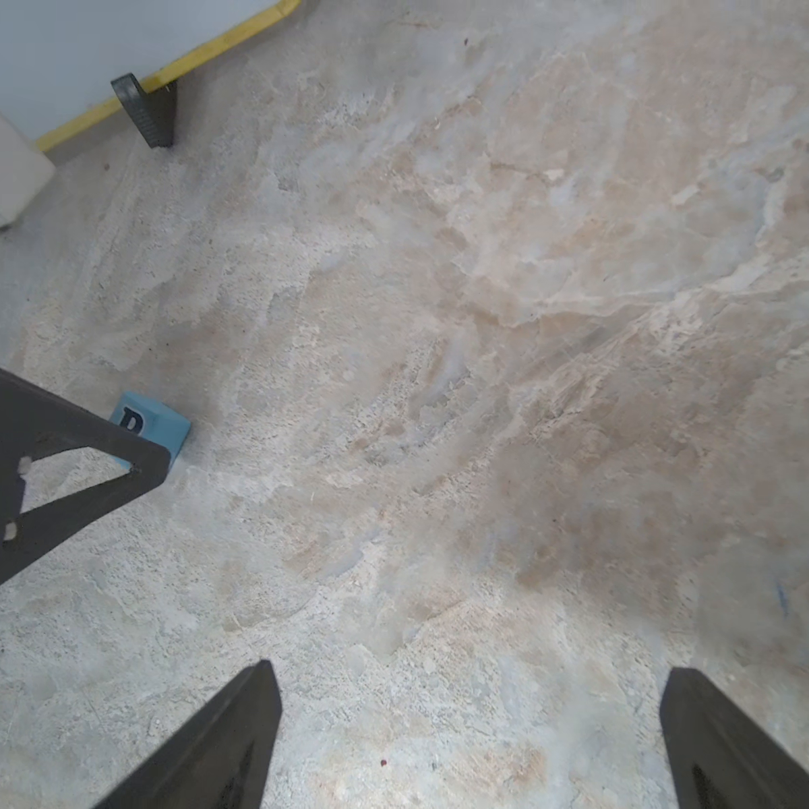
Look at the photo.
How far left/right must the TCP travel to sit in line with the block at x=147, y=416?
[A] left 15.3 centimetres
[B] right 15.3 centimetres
[A] left 15.3 centimetres

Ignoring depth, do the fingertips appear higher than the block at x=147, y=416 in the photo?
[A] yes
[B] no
[B] no

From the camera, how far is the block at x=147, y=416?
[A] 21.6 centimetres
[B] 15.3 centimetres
[A] 21.6 centimetres

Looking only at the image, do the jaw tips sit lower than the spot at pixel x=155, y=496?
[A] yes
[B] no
[A] yes

